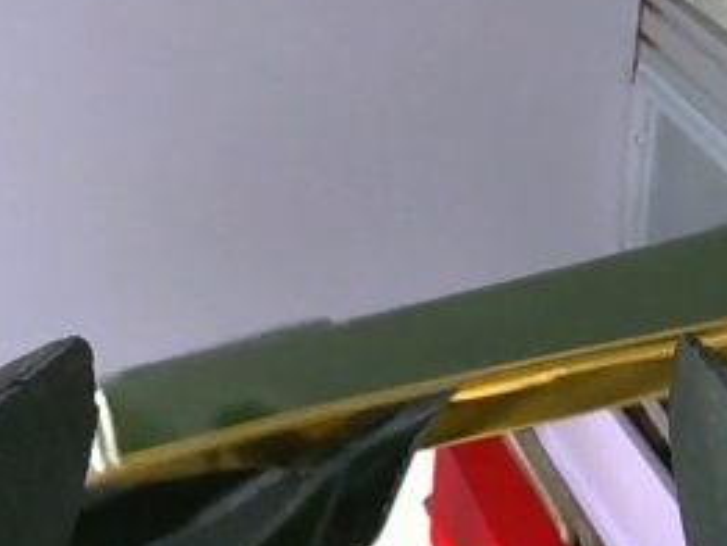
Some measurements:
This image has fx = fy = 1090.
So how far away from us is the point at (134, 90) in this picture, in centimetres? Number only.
72.6
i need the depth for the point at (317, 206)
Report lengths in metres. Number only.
0.830
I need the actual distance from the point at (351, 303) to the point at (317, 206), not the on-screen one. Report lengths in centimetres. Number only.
10.6
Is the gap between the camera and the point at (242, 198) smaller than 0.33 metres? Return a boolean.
False
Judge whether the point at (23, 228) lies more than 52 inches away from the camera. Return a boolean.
False
